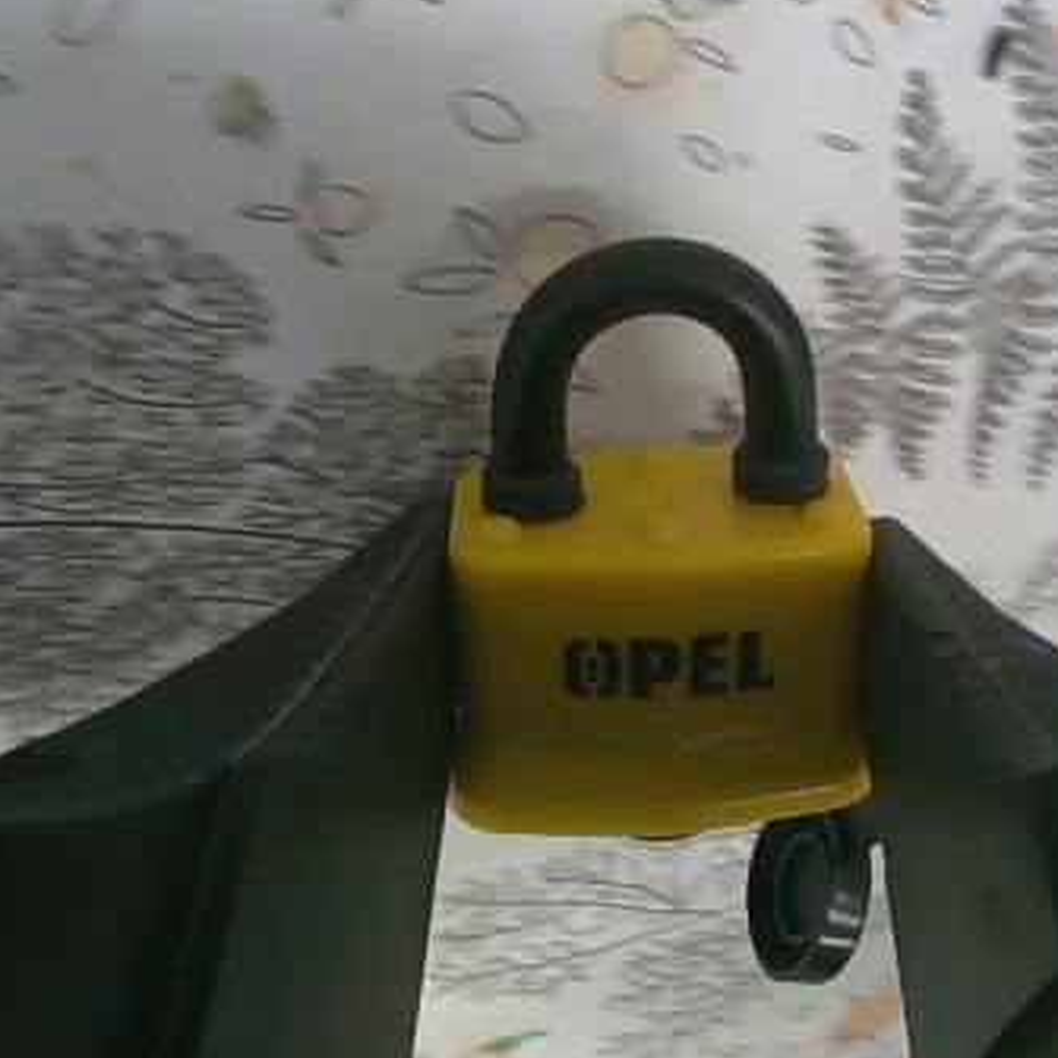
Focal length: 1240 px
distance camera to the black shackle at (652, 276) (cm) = 11.5
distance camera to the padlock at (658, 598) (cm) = 12.1
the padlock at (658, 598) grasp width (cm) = 4.1
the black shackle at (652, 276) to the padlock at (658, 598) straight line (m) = 0.031
